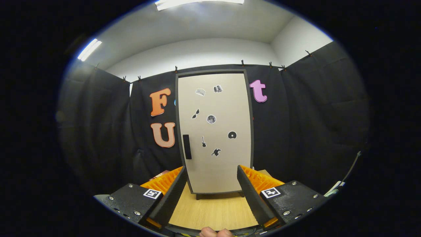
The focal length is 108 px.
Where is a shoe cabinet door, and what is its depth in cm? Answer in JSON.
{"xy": [215, 131], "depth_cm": 51.8}
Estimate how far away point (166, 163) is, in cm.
107.8
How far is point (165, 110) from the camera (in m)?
1.075
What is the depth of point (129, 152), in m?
0.925
